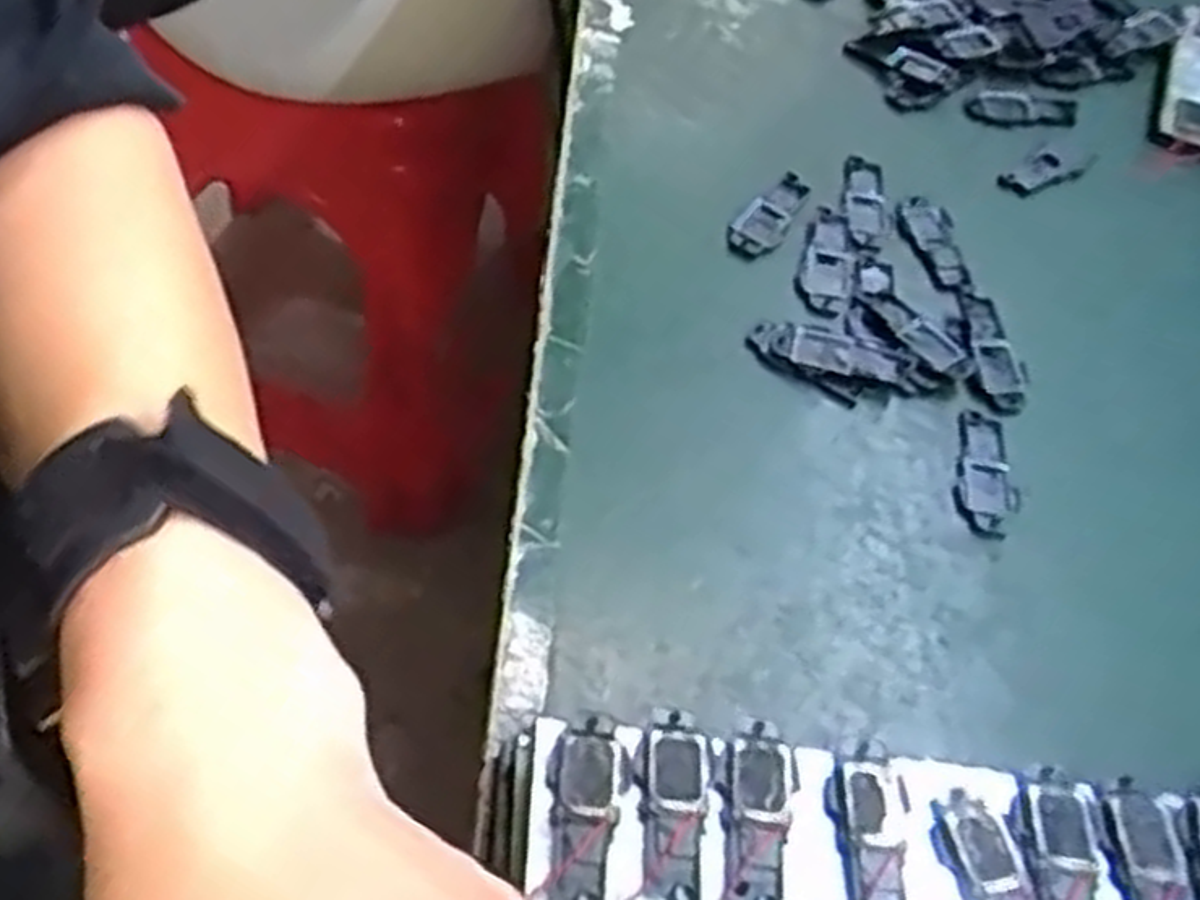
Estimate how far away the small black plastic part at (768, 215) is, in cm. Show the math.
Endpoints: (733, 253), (804, 182)
Actual size ≈ 3.3 cm
Apparent size = √((804 - 733)² + (253 - 182)²) = 100 px
Focal length ≈ 1230 px
Distance from the camera = focal length · actual size / apparent size = 1230 · 3.3 / 100 = 40.6 cm
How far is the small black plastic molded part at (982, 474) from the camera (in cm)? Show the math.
Endpoints: (986, 416), (986, 538)
Actual size ≈ 3.5 cm
Apparent size = 538 - 416 = 122 px
Distance from the camera = focal length · actual size / apparent size = 1230 · 3.5 / 122 = 35.3 cm
